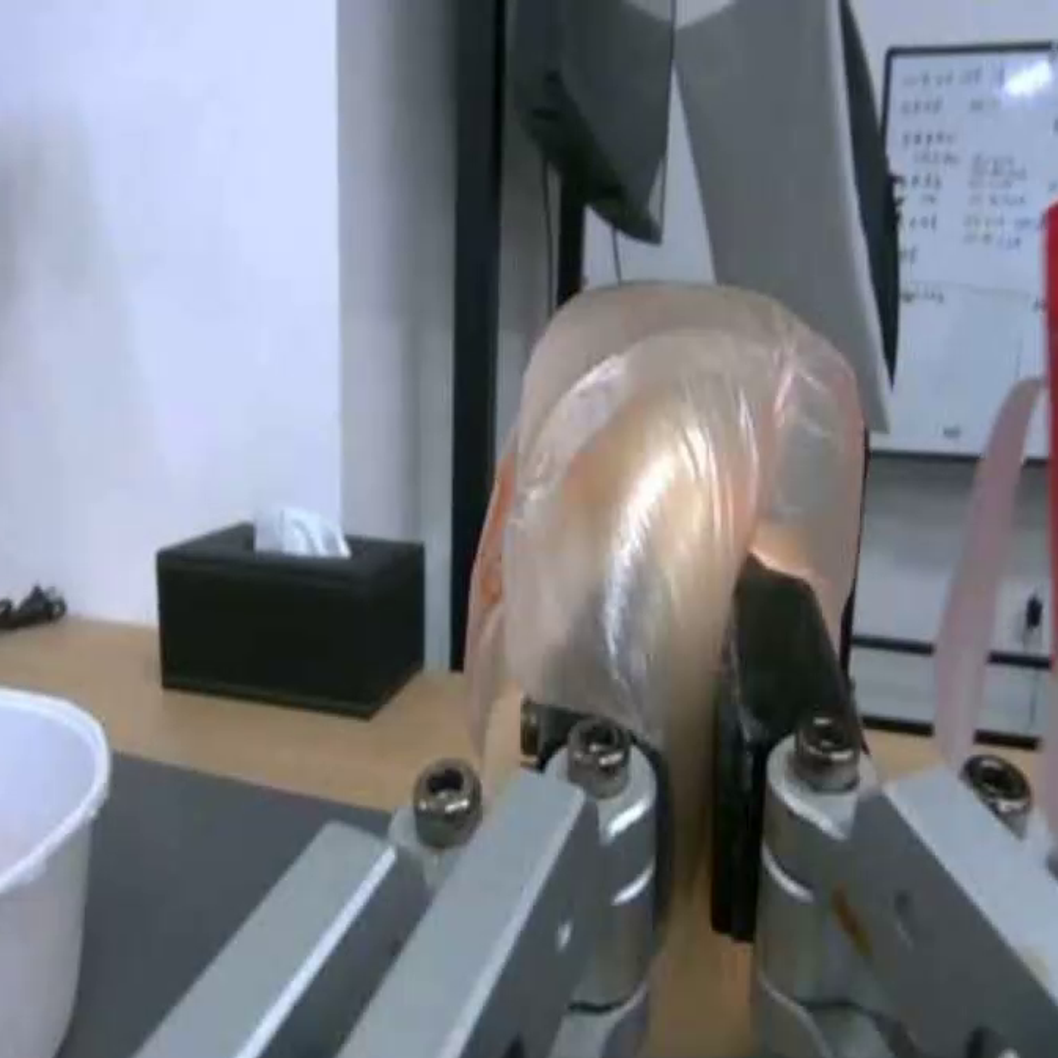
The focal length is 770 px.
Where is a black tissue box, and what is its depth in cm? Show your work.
Pixel: (290, 631)
Opposite edges: (160, 603), (424, 634)
Span in the image = sqrt((424 - 160)**2 + (634 - 603)**2) = 266 px
Real span ~ 22.6 cm
Distance from the camera = focal length * real span / span in the image = 770 * 22.6 / 266 = 65.4 cm
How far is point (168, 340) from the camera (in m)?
0.771
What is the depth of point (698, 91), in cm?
170.9
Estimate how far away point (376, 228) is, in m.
0.807
